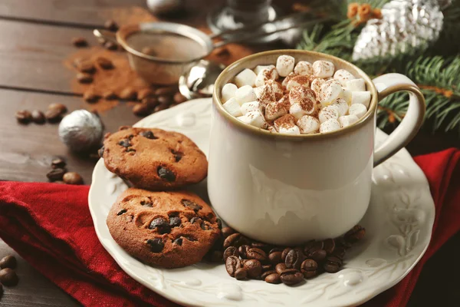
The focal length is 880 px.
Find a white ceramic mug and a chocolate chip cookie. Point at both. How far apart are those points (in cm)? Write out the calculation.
White ceramic mug: pixel (301, 163), depth ≈ 43.8 cm
Chocolate chip cookie: pixel (163, 226), depth ≈ 45.2 cm
Offset across the image ≈ 7.7 cm
Depth offset = 45.2 − 43.8 = 1.4 cm
Total distance = √(offset across the image² + depth offset²) = √(7.7² + 1.4²) = 7.8 cm
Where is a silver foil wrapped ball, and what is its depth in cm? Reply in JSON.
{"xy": [81, 130], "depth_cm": 55.7}
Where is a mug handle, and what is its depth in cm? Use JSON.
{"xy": [408, 120], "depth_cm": 48.5}
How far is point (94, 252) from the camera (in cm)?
46.7
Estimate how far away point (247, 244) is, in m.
0.471
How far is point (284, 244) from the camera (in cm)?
46.9
